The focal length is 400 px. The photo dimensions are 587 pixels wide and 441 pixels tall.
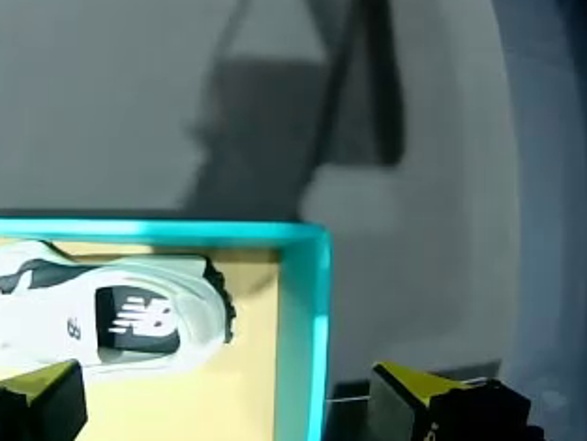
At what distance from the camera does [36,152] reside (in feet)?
1.050

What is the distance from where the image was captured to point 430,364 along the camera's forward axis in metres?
0.394

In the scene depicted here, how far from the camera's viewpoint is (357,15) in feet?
1.251

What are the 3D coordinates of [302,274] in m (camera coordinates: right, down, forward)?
(0.006, 0.036, 0.265)

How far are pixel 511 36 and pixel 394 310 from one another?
137.2cm

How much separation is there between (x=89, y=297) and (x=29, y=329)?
5.7 cm

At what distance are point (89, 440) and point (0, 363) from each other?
0.143 meters

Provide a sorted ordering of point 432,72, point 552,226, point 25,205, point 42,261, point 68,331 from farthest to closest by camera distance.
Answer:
point 552,226
point 432,72
point 25,205
point 42,261
point 68,331

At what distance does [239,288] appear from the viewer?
0.352 metres

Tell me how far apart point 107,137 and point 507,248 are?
44.2cm

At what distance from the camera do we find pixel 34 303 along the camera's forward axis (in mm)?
231

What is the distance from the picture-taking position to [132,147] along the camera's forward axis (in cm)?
33.8

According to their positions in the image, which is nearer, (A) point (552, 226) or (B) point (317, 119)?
(B) point (317, 119)

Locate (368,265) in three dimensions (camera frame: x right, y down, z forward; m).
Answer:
(0.073, 0.043, 0.379)

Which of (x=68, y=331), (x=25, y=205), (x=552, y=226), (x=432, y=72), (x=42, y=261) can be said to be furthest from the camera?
(x=552, y=226)

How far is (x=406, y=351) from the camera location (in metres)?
0.388

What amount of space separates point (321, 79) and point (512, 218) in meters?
0.270

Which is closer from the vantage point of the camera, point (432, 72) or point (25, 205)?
point (25, 205)

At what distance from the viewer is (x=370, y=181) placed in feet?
1.248

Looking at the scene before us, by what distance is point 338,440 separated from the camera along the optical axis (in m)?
0.371

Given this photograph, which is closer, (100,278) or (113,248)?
(100,278)

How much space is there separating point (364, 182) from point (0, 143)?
36.6 centimetres

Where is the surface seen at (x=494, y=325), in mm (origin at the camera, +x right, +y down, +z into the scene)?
(237, 120, 411)
